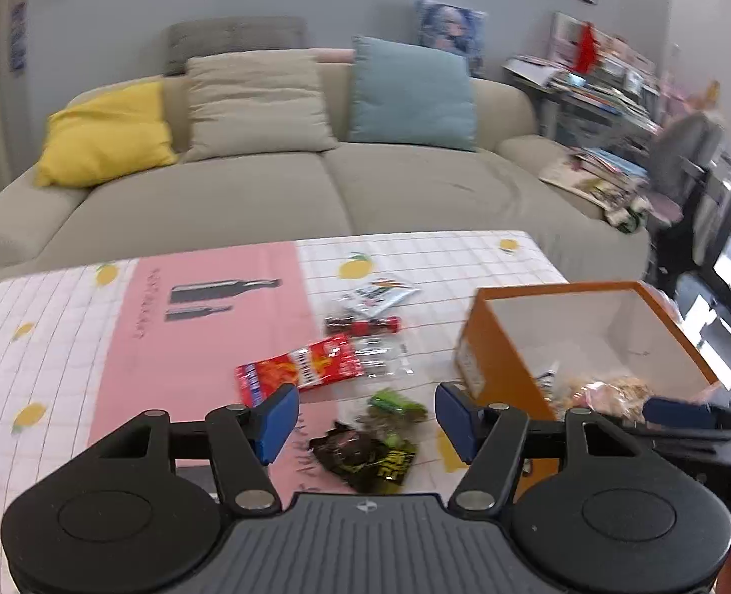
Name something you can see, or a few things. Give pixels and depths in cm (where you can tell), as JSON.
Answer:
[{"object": "table", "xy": [53, 328], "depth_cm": 42.6}, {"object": "clear packet", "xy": [380, 356]}, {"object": "beige sofa", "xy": [274, 188], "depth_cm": 81.2}, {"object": "red-capped stick", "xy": [364, 324], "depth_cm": 46.5}, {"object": "red packet", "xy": [299, 368], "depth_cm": 40.8}, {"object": "white packet", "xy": [377, 296], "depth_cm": 51.7}]

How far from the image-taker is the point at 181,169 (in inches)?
34.45

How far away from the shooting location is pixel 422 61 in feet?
3.650

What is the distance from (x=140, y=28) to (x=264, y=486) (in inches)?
63.37

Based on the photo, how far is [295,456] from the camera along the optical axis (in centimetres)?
34.1

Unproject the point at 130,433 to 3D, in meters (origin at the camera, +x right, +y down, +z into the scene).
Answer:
(-0.059, 0.034, 0.076)

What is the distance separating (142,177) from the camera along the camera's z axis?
2.771 ft

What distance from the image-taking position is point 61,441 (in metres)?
0.297

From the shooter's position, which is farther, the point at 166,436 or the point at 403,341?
the point at 403,341

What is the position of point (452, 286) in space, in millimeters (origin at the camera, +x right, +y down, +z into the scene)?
(139, -17, 588)

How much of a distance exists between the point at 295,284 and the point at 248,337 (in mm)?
126

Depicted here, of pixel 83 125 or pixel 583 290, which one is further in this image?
pixel 83 125

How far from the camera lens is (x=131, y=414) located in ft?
1.142

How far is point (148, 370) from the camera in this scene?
1.313 feet

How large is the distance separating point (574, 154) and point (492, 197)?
576 mm

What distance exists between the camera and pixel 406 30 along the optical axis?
123.4cm

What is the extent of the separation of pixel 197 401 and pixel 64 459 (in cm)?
18.2

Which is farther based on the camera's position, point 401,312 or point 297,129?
point 297,129
